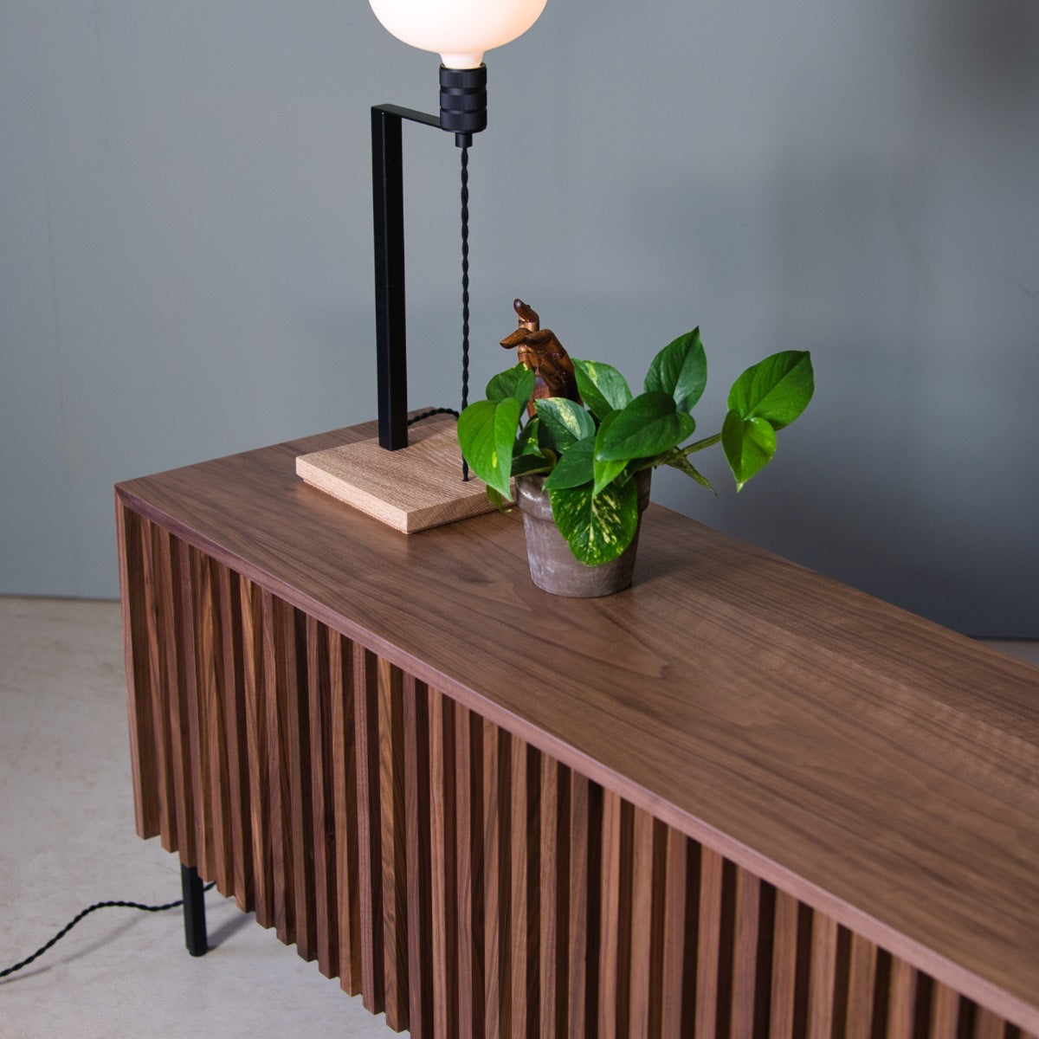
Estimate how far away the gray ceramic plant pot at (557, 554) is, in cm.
160.1
